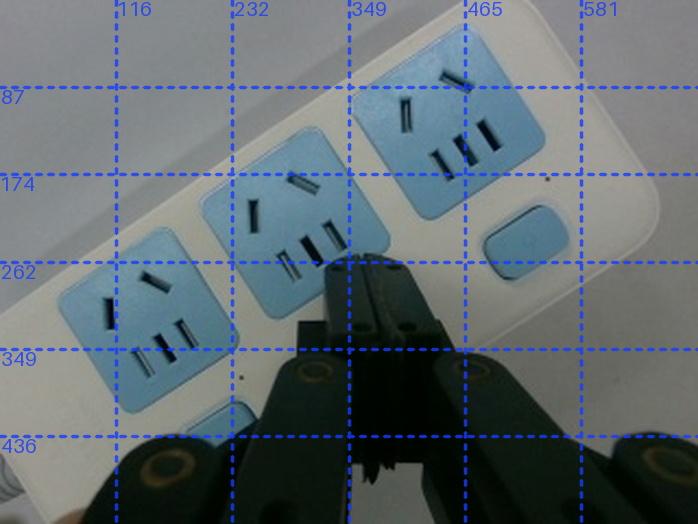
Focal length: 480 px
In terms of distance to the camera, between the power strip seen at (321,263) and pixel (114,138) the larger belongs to pixel (114,138).
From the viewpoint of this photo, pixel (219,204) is one hundred ten millimetres away.
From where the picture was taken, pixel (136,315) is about one hundred eleven millimetres away.
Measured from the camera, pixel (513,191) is one hundred ten millimetres away.
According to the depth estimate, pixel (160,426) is one hundred eleven millimetres from the camera.
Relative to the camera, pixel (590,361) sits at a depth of one hundred forty-one millimetres.
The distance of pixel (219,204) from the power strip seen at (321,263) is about twenty-eight millimetres.
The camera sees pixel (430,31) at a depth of one hundred eleven millimetres.
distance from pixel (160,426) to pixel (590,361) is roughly one hundred nineteen millimetres
